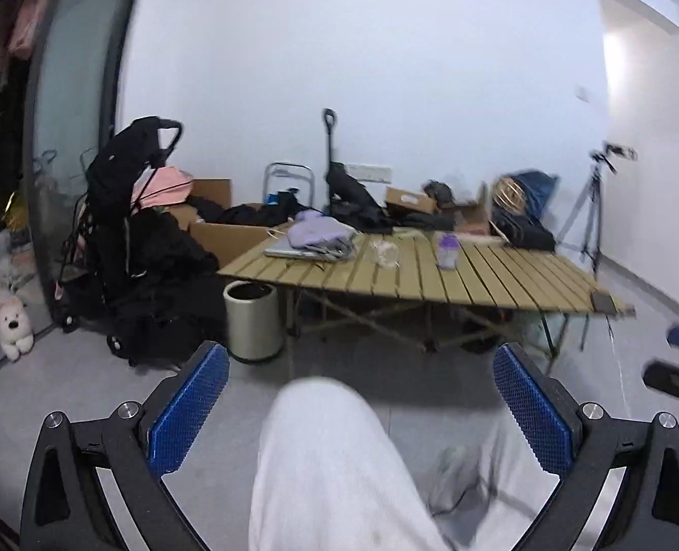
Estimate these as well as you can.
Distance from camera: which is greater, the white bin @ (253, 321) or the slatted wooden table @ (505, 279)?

The white bin.

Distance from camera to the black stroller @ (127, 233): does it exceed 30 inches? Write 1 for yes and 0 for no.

1

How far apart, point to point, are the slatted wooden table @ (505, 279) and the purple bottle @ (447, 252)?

~7.6 inches.

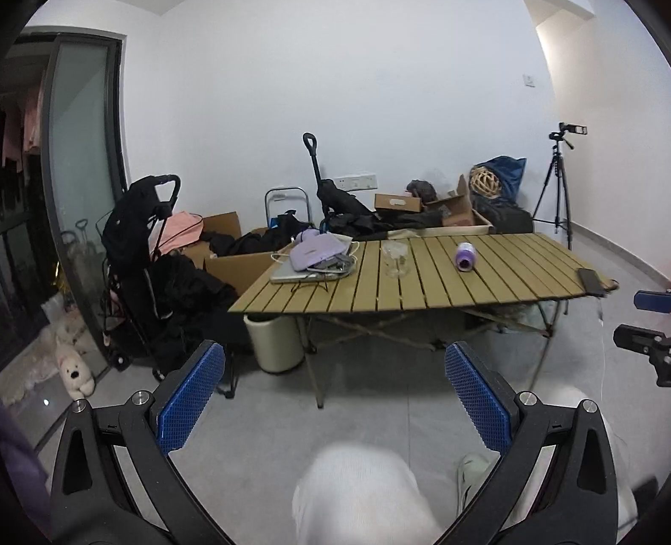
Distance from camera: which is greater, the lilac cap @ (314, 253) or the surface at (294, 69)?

The surface at (294, 69).

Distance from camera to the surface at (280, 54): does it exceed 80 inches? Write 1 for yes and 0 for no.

0

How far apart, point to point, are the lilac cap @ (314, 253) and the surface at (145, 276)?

~29.1 inches.

